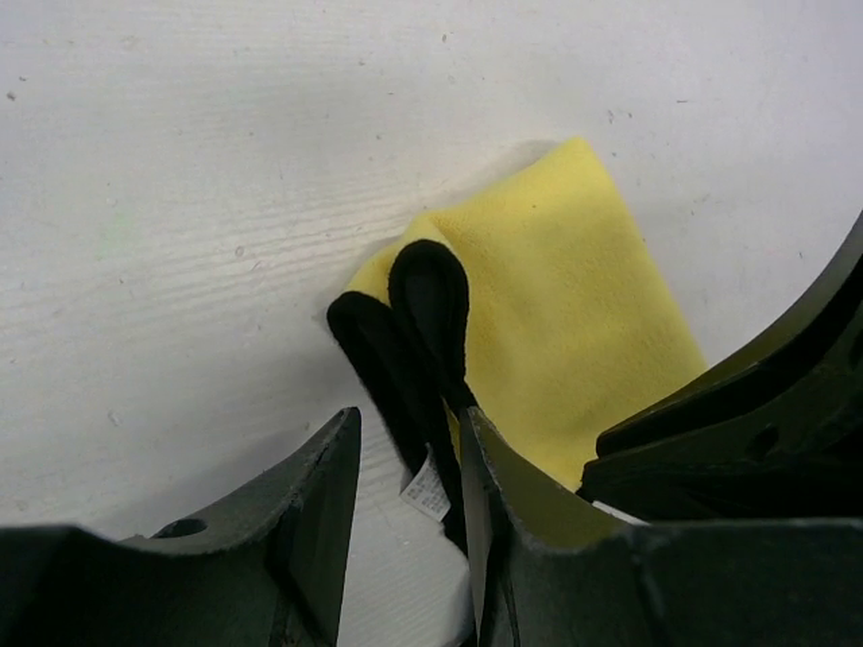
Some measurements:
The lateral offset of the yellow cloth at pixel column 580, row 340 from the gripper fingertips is 2.8 in right.
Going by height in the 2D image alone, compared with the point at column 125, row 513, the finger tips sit higher.
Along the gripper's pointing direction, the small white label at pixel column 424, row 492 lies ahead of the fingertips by 0.4 in.
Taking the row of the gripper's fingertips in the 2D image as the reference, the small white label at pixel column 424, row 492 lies below it.
